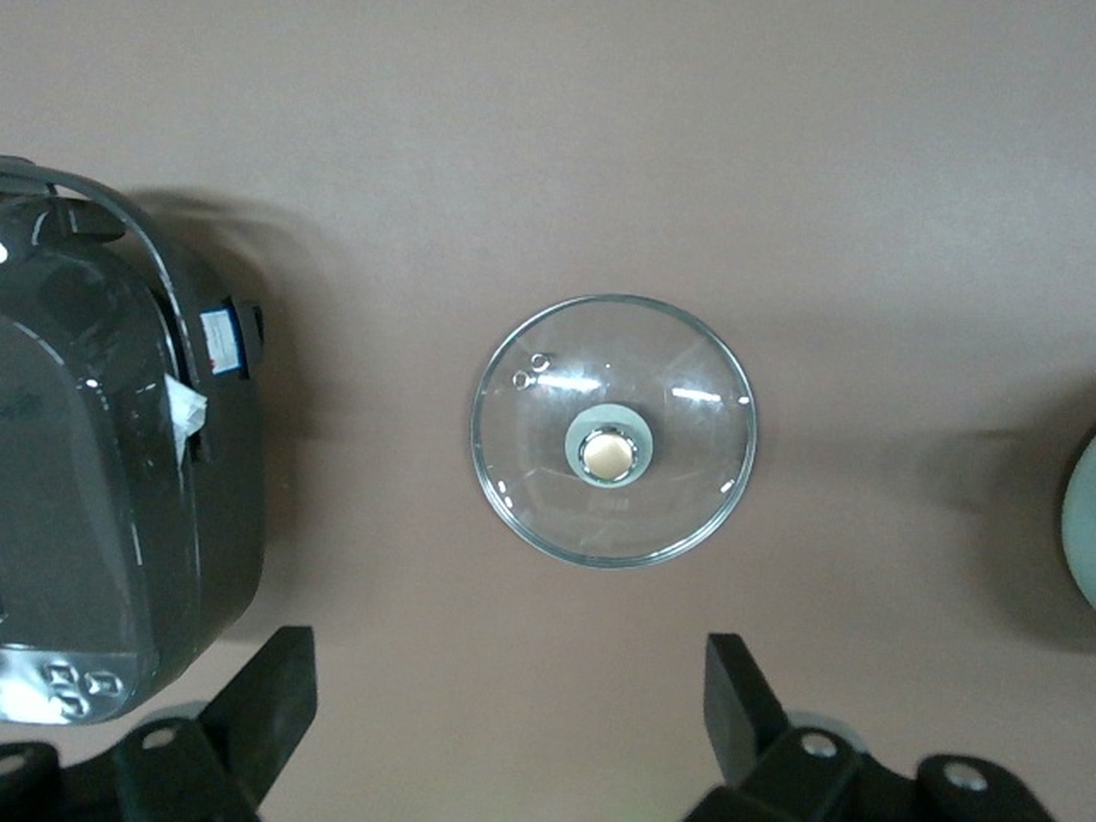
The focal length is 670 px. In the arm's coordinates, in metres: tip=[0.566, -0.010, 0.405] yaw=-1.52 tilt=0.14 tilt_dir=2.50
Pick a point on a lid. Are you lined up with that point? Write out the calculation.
Lid: pixel (613, 415)
Where the gripper would land: (584, 398)
Offset right in the picture ≈ 0.026 m
Offset up in the picture ≈ -0.008 m
Picture right, in the arm's axes = (cos(yaw), sin(yaw)) = (cos(-1.52), sin(-1.52)) = (0.051, -0.999)
Picture up, in the arm's axes = (-sin(yaw), cos(yaw)) = (0.999, 0.051)
Move = offset right * picture right + offset up * picture up = 0.026 * (0.051, -0.999) + (-0.008) * (0.999, 0.051) = (-0.007, -0.026) m
Goal = tip + move = (0.566, -0.010) + (-0.007, -0.026) = (0.559, -0.036) m
Length of the move = sqrt((-0.007)^2 + (-0.026)^2) = 0.027 m
Lined up (within 0.02 m)? 0.027 >= 0.02, so no
